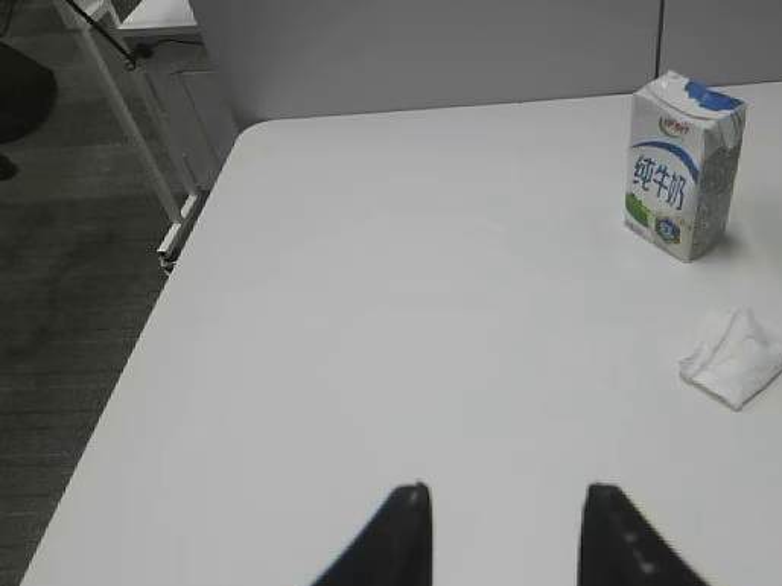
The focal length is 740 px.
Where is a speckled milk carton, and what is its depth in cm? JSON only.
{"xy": [686, 166], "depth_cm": 44.7}
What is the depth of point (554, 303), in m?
0.49
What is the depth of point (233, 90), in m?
0.66
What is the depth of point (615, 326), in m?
0.47
